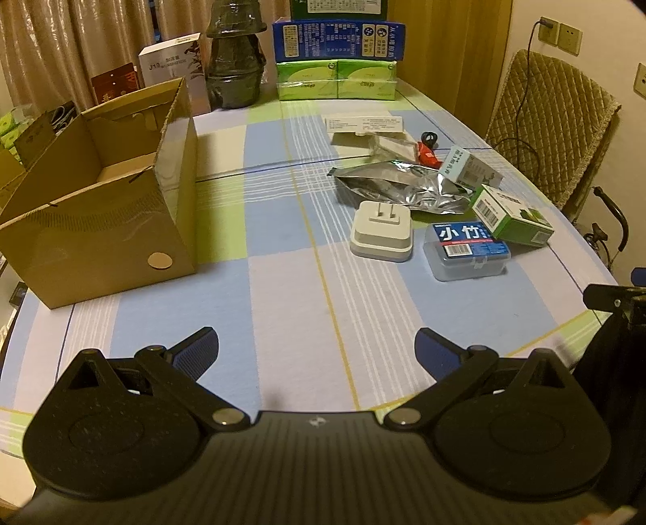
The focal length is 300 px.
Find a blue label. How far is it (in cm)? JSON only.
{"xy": [468, 250], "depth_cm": 27.0}
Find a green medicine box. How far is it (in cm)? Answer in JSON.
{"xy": [511, 216], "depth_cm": 25.3}
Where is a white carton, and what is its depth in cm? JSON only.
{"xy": [178, 69], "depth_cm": 50.3}
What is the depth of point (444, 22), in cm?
66.4
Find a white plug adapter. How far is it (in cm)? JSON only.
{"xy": [382, 236], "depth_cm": 29.4}
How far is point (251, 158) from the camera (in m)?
0.457
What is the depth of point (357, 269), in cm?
30.3
